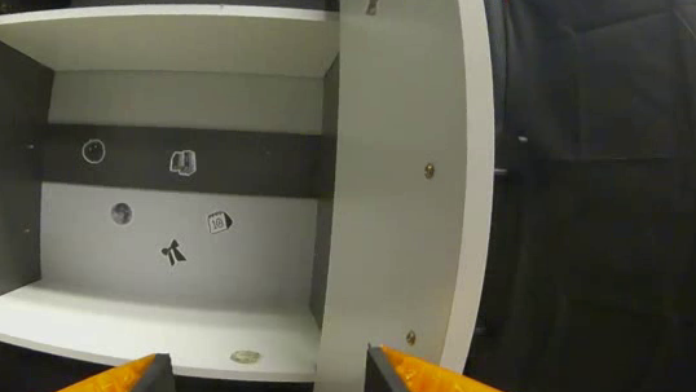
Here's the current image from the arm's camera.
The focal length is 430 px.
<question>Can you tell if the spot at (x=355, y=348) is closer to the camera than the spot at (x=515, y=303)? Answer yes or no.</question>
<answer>Yes</answer>
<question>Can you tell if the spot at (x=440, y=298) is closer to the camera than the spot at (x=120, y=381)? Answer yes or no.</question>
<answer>No</answer>
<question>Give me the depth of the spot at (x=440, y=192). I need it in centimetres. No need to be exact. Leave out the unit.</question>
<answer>20</answer>
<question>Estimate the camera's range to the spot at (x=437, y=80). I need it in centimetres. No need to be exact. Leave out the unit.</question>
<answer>20</answer>
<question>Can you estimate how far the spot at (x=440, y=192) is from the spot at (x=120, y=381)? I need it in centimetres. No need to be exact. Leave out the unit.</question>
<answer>16</answer>
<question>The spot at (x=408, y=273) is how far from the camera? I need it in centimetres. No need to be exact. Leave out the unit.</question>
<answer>23</answer>
